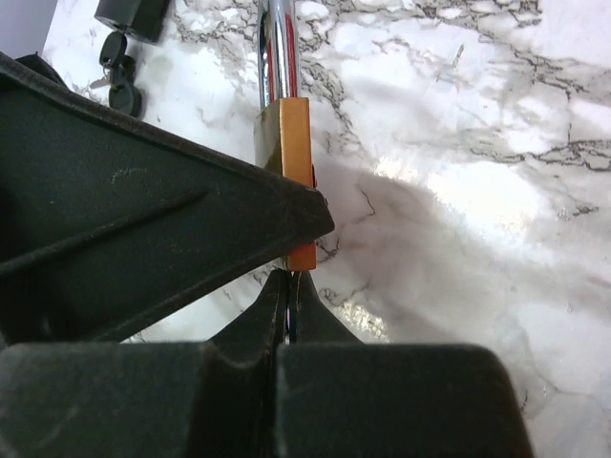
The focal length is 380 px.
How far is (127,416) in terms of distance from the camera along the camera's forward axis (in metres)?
0.030

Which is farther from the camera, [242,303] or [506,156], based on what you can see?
[242,303]

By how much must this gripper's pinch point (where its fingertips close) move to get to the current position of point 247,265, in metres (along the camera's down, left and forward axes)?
(-0.011, 0.010, -0.051)

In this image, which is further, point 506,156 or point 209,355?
point 506,156

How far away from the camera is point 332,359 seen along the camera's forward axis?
33 millimetres

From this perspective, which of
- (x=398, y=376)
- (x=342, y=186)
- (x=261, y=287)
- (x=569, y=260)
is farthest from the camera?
(x=261, y=287)

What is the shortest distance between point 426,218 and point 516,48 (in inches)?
3.14

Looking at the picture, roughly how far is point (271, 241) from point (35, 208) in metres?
0.055

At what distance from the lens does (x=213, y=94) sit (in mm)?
245

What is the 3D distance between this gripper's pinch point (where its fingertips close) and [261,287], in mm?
69

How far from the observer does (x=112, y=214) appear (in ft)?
0.288

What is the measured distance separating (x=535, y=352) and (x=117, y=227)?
151 mm

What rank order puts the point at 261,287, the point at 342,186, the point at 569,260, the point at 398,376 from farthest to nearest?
the point at 261,287 → the point at 342,186 → the point at 569,260 → the point at 398,376

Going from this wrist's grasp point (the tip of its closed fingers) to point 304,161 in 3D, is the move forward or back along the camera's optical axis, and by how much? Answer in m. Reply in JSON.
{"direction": "back", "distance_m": 0.041}

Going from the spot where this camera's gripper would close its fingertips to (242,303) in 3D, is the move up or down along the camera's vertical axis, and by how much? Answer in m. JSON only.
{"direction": "down", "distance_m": 0.023}

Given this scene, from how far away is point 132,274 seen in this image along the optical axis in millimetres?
90

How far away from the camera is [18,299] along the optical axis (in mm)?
78

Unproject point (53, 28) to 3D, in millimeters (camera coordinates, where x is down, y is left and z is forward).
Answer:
(-204, 255, 372)

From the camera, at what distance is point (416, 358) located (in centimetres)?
3.3

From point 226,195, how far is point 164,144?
19mm

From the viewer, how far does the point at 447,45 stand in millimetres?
170

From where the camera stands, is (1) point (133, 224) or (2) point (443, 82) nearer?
(1) point (133, 224)

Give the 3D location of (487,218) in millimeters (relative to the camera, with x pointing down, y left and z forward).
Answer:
(-5, -75, 156)

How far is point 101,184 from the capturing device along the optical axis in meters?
0.087

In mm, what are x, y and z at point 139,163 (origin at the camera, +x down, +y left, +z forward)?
(-16, 40, 90)

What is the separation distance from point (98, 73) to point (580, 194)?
358mm

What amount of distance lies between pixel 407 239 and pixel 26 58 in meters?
0.173
